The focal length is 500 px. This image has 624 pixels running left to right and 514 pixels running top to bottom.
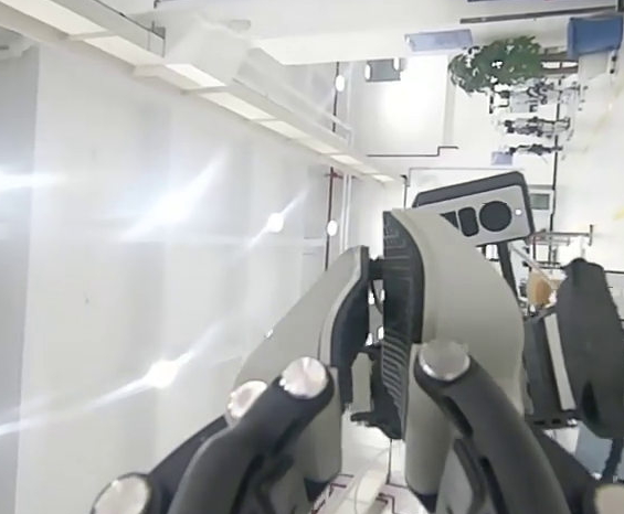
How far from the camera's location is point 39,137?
14.609 feet

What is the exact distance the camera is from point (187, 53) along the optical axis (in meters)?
5.250

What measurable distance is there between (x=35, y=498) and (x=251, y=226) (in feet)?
11.225

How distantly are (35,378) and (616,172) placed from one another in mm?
5363

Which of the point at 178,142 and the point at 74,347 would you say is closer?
the point at 74,347

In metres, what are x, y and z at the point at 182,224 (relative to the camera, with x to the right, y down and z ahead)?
(-1.351, -0.368, 5.568)

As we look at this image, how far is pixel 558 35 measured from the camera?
4.853m

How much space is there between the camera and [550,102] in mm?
5991

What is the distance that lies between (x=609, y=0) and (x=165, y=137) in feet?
15.400

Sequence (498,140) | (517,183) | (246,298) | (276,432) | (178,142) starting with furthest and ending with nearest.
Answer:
1. (498,140)
2. (246,298)
3. (178,142)
4. (517,183)
5. (276,432)

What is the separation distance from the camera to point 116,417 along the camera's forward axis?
488.0 cm

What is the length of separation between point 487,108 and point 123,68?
4841mm

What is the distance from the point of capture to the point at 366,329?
0.114 meters

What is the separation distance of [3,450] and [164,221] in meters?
2.365

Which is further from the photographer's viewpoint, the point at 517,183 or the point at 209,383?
the point at 209,383

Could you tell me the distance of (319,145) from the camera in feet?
22.610

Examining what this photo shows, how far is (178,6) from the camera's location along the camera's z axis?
5766 millimetres

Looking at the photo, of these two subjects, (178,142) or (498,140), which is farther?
(498,140)

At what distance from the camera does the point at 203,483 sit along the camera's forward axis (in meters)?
0.075

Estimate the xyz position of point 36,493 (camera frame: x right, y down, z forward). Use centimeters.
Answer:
(-215.4, 189.1, 433.1)

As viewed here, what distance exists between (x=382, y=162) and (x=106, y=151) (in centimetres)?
434.6

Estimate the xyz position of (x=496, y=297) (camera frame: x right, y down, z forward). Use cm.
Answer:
(3.8, 0.8, 9.6)

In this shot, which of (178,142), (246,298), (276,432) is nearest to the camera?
(276,432)
